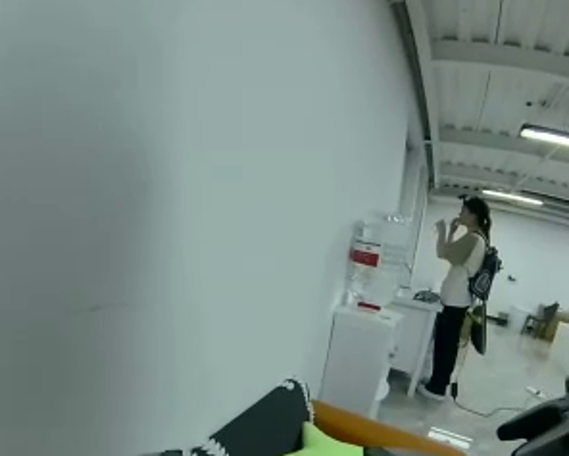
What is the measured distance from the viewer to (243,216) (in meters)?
0.652

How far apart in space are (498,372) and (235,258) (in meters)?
3.773

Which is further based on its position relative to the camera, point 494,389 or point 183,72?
point 494,389

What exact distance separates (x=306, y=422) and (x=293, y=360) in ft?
0.750

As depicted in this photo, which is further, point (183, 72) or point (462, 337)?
point (462, 337)

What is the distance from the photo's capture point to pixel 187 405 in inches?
19.96

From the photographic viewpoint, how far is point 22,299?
0.268 meters

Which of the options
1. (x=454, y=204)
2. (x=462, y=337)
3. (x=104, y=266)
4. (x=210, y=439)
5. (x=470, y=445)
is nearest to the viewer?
(x=104, y=266)

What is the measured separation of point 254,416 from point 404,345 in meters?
1.853

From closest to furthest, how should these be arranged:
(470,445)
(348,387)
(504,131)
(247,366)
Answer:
(247,366)
(348,387)
(470,445)
(504,131)

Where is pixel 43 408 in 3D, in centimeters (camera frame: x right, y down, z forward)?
(-32.7, 22.1, 26.4)

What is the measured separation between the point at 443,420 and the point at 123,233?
8.399 feet

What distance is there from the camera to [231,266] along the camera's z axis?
2.054 ft

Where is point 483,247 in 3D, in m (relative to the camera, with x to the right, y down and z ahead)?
(1.609, 0.083, 2.136)

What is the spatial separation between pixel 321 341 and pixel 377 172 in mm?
1074

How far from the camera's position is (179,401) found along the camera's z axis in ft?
1.609

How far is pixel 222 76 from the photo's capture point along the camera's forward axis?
0.564 metres

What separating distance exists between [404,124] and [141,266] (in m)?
2.645

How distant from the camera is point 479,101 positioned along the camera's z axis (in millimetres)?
3021

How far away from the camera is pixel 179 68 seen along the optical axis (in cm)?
47.4

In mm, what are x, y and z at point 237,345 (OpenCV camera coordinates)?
(-116, 283, 659)

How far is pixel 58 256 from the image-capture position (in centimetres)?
31.3

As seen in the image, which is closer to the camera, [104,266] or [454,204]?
[104,266]
